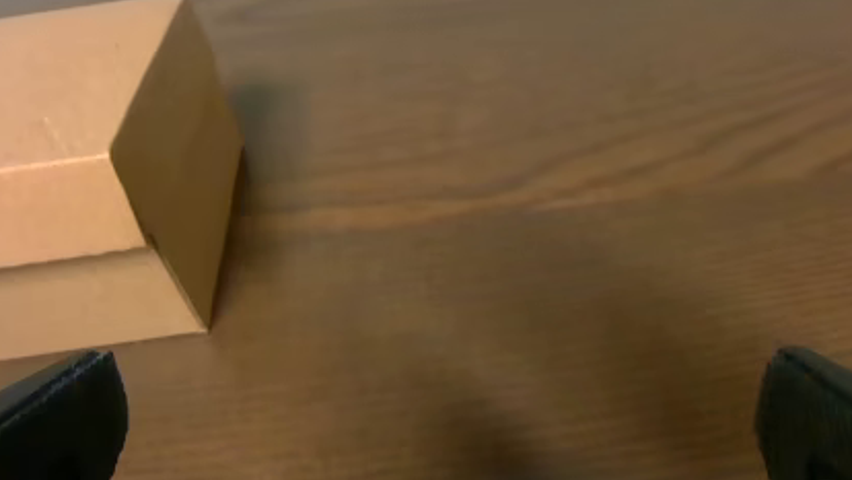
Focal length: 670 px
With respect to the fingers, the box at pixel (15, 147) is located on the left.
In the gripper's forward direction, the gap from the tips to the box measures 140 mm.
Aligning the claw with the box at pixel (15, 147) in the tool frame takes 149 mm left and 23 mm down.
